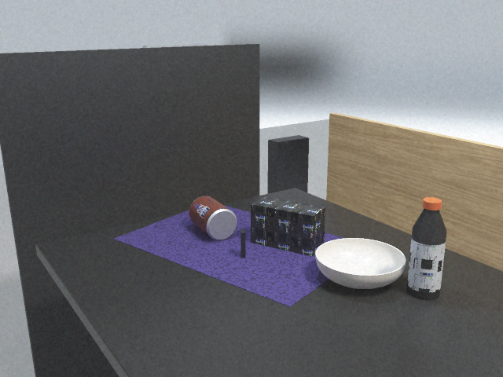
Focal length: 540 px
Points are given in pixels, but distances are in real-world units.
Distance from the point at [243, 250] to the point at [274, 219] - 96 millimetres
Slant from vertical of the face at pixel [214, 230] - 1 deg
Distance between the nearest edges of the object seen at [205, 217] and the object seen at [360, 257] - 224 millimetres
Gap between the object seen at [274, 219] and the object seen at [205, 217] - 41 millimetres
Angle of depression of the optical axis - 18 deg
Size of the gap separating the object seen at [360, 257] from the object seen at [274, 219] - 40 millimetres
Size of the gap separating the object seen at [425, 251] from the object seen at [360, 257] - 8 millimetres
